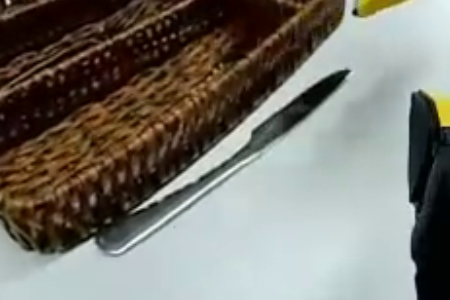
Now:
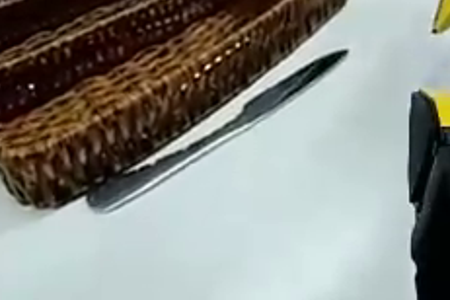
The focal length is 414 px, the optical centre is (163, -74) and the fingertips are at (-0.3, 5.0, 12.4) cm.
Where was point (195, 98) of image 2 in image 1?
[204, 128]
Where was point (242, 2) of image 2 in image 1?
[237, 20]
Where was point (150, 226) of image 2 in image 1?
[159, 260]
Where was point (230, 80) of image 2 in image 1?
[237, 107]
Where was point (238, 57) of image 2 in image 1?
[246, 83]
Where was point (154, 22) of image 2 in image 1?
[151, 42]
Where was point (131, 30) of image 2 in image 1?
[127, 52]
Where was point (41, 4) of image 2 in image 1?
[26, 23]
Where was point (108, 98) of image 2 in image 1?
[105, 128]
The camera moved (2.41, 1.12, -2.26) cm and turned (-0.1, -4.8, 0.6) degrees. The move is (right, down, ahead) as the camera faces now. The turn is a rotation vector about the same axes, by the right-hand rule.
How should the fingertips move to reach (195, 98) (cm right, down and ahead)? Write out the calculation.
In image 1: (204, 128)
Lens distortion: large, but it has little effect on this depth
Corrected for the turn = (204, 128) rotated by (0.1, 4.8, -0.6) degrees = (241, 129)
Parallax in x = 241 - 195 = 46 px
Pixels from centre = 241 - 163 = 78 px
Depth = (focal length * move right - pixels from centre * move ahead) / parallax = (414 * 2.41 - 78 * (-2.26)) / 46 = (997.74 - (-176.28)) / 46 = 1174.02 / 46 = 25.5 cm
Right of the camera: about 2.1 cm
Down from the camera: about 11.2 cm
From the fingertips = (right, down, depth) - fingertips = (2.1, 11.2, 25.5) - (-0.3, 5.0, 12.4) = (2.4, 6.2, 13.1) cm
Between the fingers? no
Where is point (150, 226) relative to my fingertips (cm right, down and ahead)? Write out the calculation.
In image 1: (159, 260)
Lens distortion: too large to triangulate
Depth: about 17.8 cm
Right of the camera: about -0.7 cm
Down from the camera: about 16.0 cm
From the fingertips = (right, down, depth) - fingertips = (-0.7, 16.0, 17.8) - (-0.3, 5.0, 12.4) = (-0.4, 11.0, 5.4) cm
Between the fingers? no
